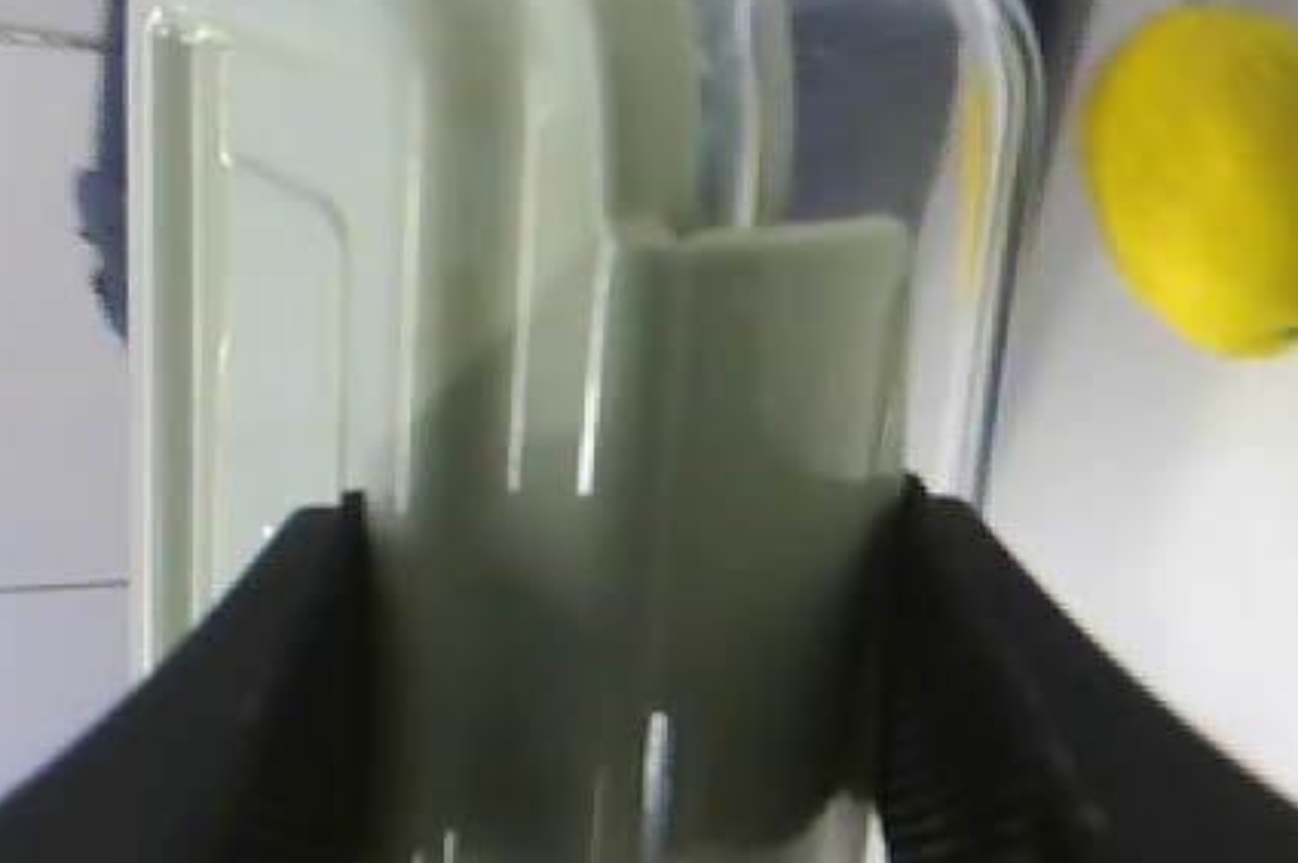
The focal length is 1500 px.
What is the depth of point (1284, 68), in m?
0.29
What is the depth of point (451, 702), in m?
0.10
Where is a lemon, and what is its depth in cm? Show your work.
Location: (1222, 163)
Endpoints: (1169, 11), (1281, 347)
Span in pixels = √((1281 - 1169)² + (347 - 11)²) = 354 px
Real span ≈ 6.9 cm
Depth = focal length · real span / span in pixels = 1500 · 6.9 / 354 = 29.2 cm
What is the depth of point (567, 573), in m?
0.10
